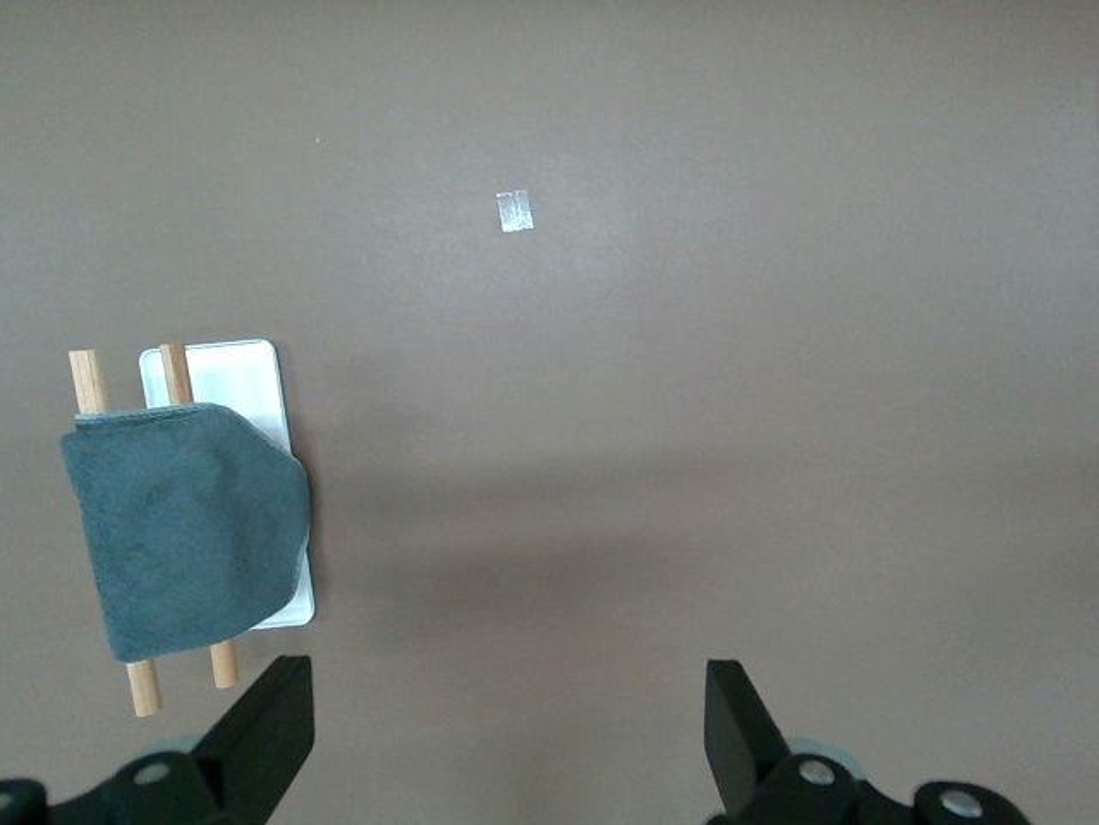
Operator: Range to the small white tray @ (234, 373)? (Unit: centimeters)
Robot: around 53.6 centimeters
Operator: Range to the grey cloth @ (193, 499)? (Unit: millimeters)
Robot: around 436 millimeters
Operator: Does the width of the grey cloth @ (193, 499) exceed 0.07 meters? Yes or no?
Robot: yes
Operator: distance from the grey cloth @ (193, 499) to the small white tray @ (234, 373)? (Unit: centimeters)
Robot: around 13.6 centimeters
